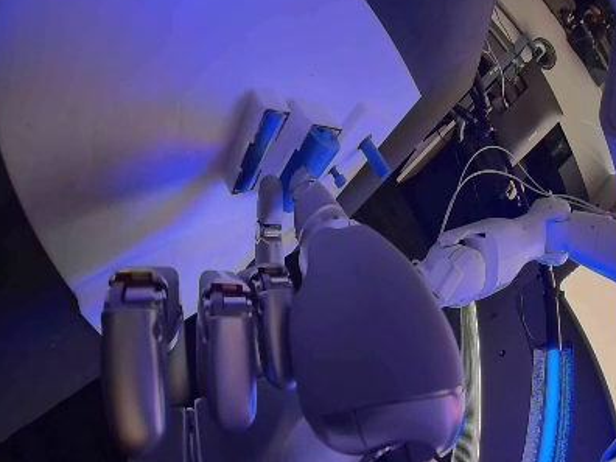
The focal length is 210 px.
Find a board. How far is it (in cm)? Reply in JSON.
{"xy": [168, 64], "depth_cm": 5.6}
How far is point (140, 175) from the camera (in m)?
0.08
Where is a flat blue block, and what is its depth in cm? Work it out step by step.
Position in the image: (262, 147)
Edges: (237, 194), (277, 110)
Size in the image = √((277 − 237)² + (194 − 110)²) = 93 px
Real size ≈ 5.2 cm
Depth = focal length × real size / size in the image = 210 × 5.2 / 93 = 11.7 cm
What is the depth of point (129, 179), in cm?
7.8
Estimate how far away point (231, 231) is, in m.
0.20
